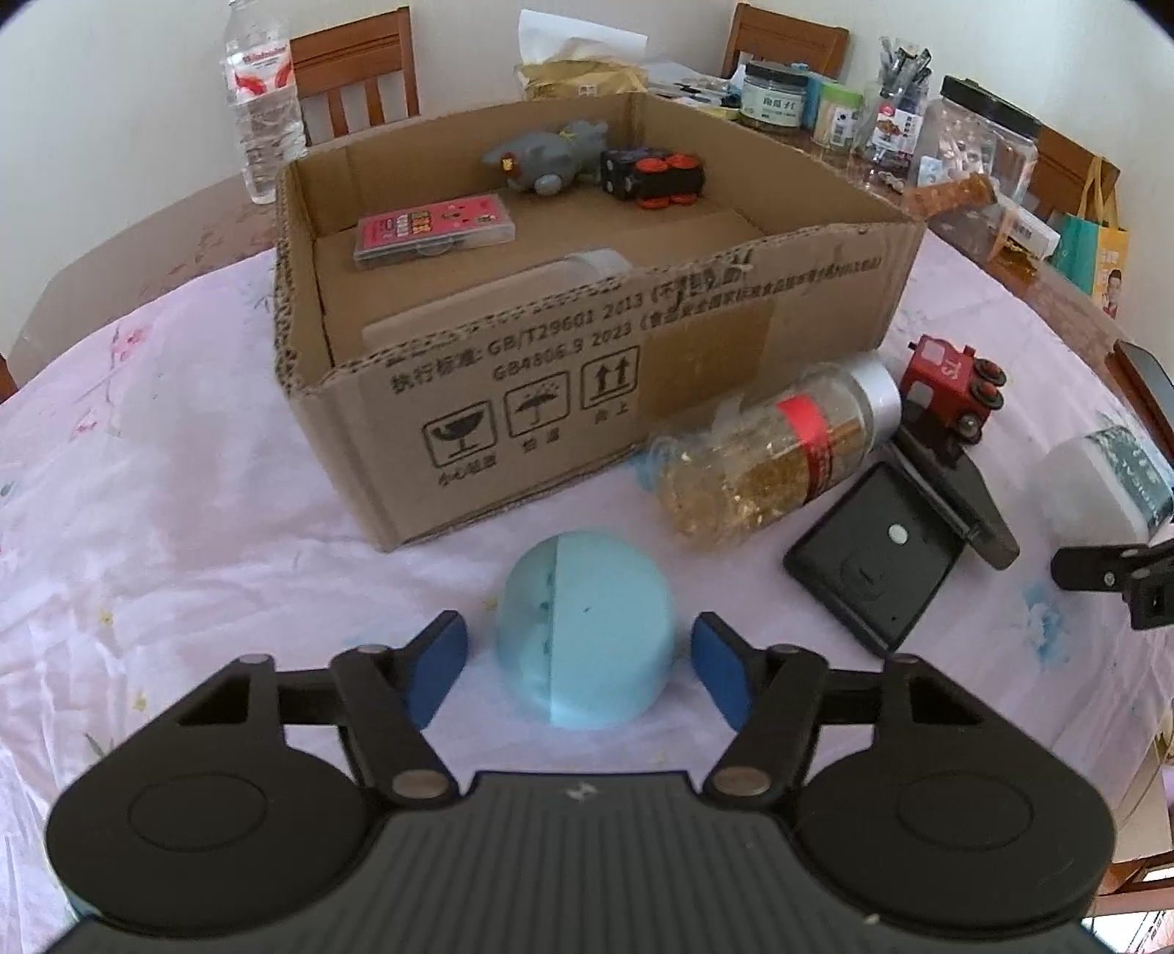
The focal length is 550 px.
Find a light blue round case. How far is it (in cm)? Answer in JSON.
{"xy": [585, 610], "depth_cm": 14.2}
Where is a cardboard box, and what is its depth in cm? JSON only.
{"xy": [789, 266], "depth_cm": 16.0}
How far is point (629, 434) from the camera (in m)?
0.19
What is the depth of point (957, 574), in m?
0.17
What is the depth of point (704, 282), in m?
0.15
